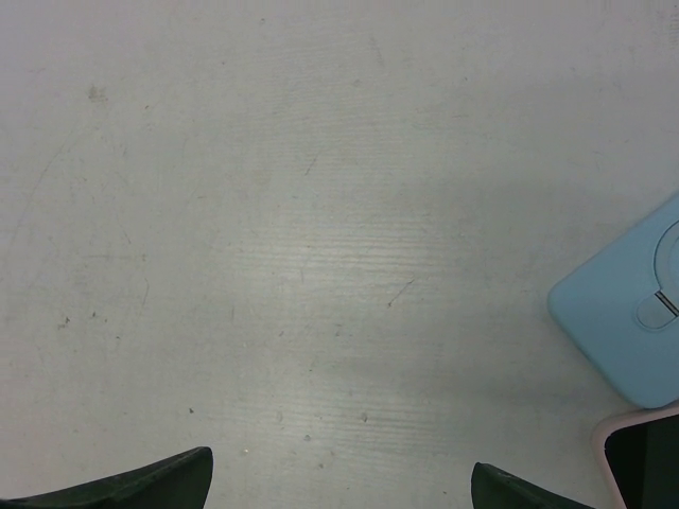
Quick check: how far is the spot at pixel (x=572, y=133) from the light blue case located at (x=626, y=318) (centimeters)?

9.6 centimeters

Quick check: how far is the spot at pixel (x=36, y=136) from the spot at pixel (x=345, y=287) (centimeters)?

24.5 centimeters

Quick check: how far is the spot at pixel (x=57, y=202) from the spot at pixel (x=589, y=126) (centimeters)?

33.6 centimeters

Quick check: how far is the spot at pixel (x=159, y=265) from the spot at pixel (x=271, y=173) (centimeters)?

9.8 centimeters

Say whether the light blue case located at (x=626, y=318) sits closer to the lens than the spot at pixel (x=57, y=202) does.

yes

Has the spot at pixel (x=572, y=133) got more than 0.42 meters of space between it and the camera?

no

